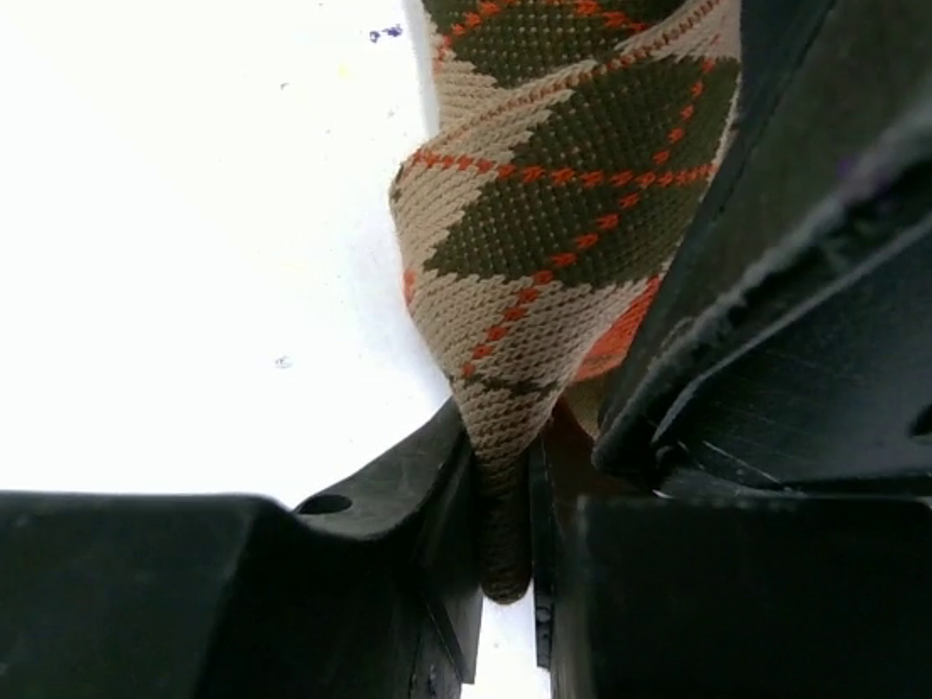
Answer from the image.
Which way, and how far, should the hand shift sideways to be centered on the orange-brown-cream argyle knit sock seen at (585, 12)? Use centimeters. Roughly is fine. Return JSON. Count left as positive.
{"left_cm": -1}
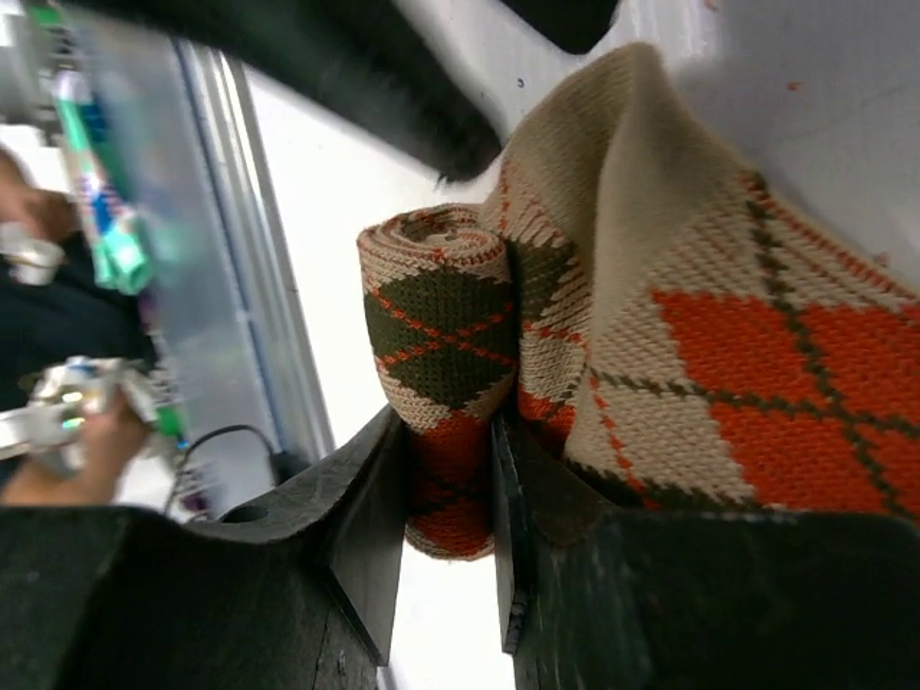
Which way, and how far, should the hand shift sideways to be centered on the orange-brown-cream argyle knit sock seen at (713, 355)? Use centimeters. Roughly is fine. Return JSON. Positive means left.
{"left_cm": -4}
